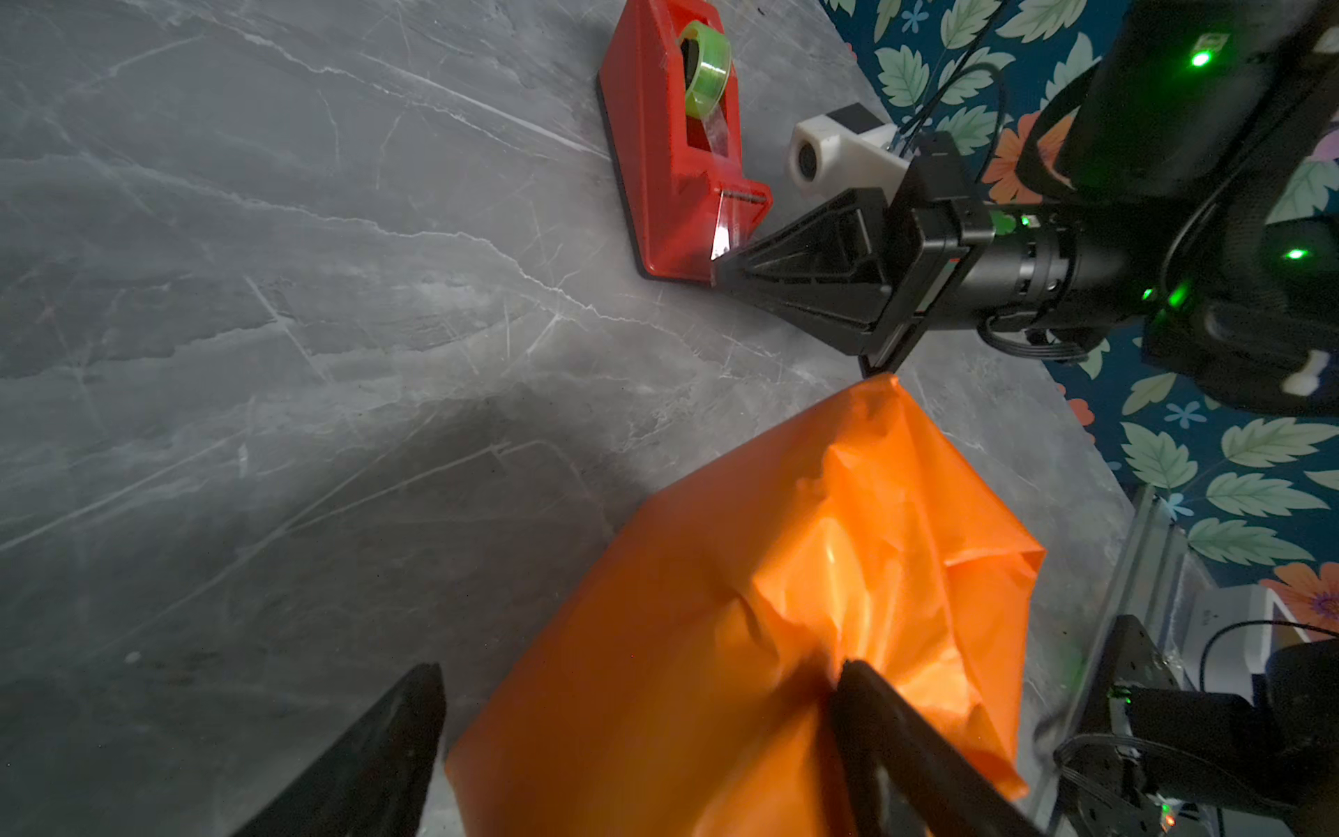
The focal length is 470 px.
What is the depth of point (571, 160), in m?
0.28
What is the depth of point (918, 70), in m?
0.62
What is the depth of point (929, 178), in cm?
18.8
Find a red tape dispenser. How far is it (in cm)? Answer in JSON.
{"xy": [667, 85], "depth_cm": 25.3}
